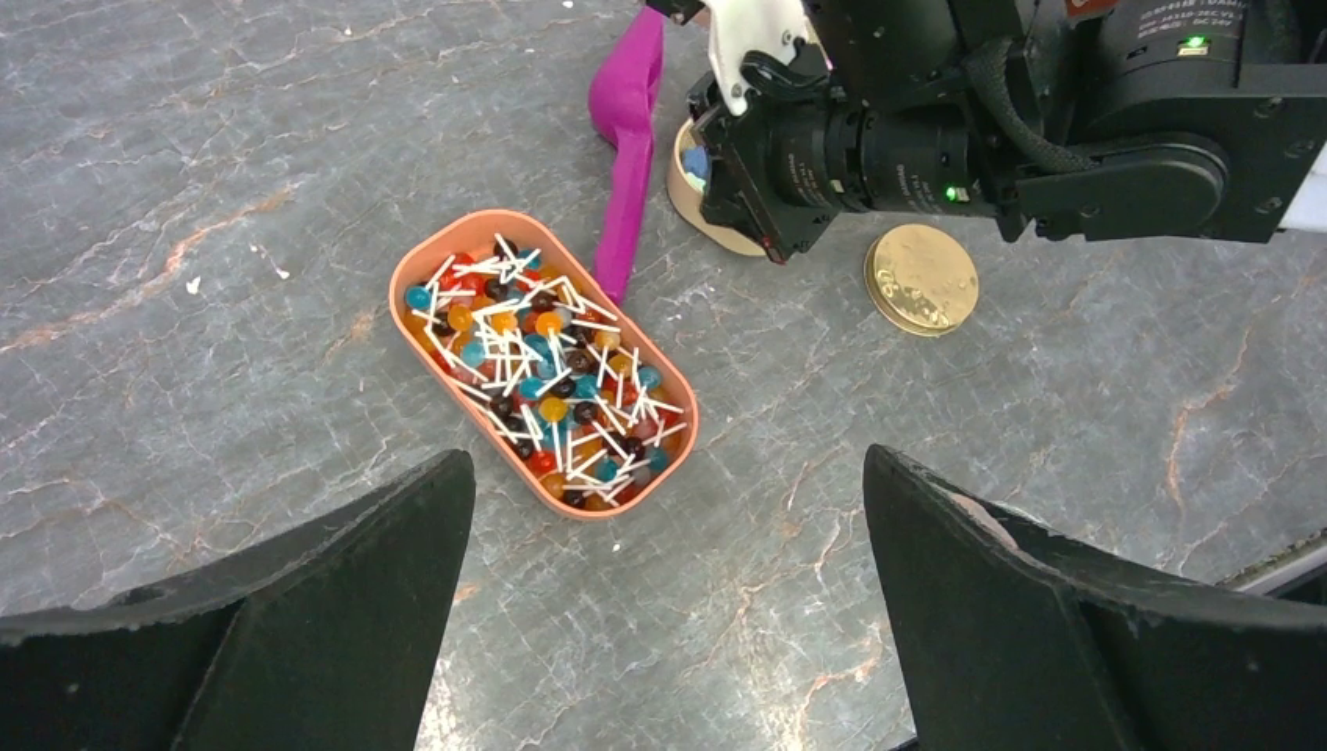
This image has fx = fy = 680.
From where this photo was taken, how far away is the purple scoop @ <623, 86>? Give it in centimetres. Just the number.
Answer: 42.6
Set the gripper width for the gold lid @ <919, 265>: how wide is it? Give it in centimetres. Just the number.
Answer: 8.2
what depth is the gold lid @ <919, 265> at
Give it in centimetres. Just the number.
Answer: 48.0
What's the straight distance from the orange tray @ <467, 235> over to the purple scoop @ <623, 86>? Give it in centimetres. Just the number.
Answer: 13.7
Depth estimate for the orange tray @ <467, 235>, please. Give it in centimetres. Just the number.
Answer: 40.0
